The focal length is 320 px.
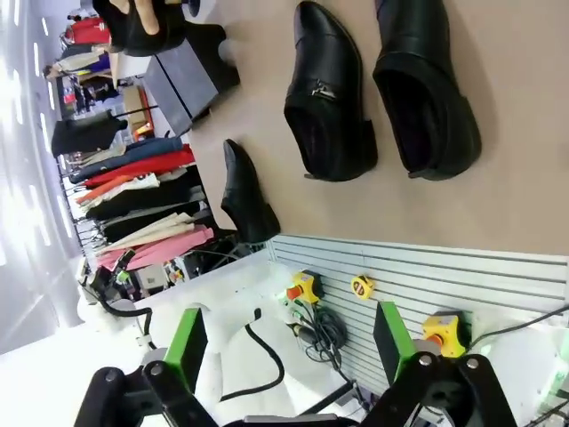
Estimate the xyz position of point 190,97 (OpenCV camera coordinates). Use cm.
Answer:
(-24.2, -31.3, 77.3)

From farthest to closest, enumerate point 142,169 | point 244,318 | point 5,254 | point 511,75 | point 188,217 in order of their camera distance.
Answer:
1. point 5,254
2. point 188,217
3. point 142,169
4. point 244,318
5. point 511,75

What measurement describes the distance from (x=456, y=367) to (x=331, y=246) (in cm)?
77.9

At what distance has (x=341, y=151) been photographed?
1.306 feet

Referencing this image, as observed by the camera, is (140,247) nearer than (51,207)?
Yes

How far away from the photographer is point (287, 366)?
1.212 m

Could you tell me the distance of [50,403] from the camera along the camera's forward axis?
42.28 inches

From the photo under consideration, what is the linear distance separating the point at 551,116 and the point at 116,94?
729.2cm

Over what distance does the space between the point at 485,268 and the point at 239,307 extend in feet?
2.431

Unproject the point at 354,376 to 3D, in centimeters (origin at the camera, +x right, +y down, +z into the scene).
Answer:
(23.6, 53.4, 98.3)

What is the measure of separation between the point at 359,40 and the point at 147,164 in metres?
1.675

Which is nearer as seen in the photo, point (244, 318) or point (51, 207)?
point (244, 318)

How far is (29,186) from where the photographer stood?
357.7 centimetres

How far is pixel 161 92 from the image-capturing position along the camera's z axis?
0.908 meters

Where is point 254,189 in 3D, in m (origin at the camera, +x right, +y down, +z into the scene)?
(-0.070, -0.069, 0.761)

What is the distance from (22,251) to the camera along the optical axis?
9.919 feet

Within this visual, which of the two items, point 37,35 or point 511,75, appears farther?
point 37,35

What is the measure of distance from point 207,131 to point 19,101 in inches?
190.59

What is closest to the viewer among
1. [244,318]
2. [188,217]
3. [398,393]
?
[398,393]

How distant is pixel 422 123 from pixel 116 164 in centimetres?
183.5

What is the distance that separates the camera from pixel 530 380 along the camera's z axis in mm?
399

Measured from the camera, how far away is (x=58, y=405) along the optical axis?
1095mm

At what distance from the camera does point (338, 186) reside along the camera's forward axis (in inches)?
21.21
